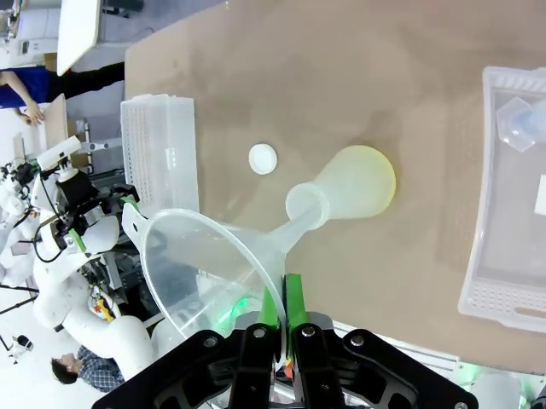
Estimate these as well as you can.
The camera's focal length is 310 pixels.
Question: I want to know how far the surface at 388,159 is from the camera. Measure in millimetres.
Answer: I'd say 404 mm.

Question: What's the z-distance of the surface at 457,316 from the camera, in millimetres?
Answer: It's about 389 mm away.

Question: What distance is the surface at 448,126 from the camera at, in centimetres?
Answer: Maybe 34.2 cm.

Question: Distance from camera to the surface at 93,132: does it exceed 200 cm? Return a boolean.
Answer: True

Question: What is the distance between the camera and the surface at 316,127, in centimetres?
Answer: 45.5 cm from the camera.

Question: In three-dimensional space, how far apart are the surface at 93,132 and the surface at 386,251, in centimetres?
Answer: About 349.8 cm, straight-line.

